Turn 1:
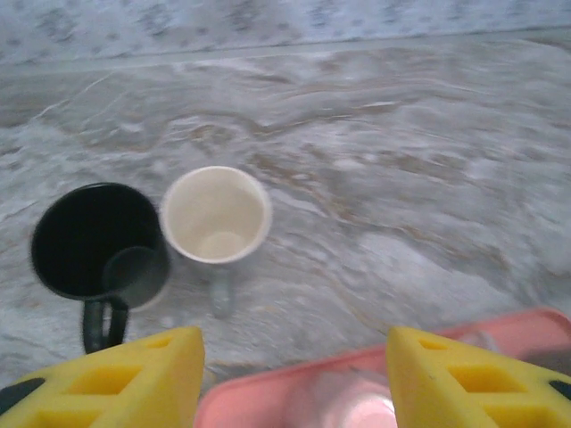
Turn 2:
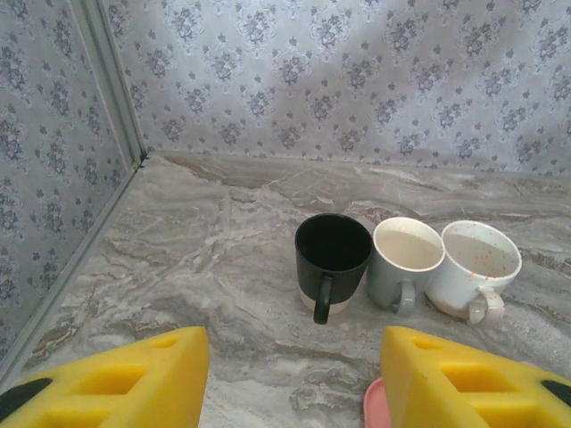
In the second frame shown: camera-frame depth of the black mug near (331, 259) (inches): 17.4
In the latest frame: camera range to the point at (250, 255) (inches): 19.9
